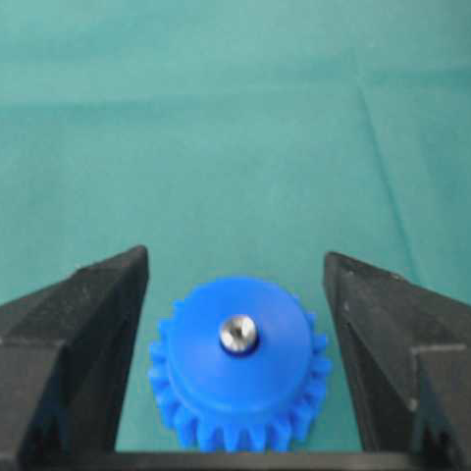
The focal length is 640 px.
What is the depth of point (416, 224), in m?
0.292
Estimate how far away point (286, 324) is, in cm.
21.6
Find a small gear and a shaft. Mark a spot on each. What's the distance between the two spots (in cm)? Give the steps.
Small gear: at (238, 366), depth ≈ 20.8 cm
Shaft: at (238, 334), depth ≈ 21.0 cm
Gap in the image plane ≈ 1.0 cm
Depth gap = 21.0 - 20.8 = 0.2 cm
Total distance = sqrt(gap in the image plane^2 + depth gap^2) = sqrt(1.0^2 + 0.2^2) = 1.0 cm
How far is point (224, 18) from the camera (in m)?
0.365
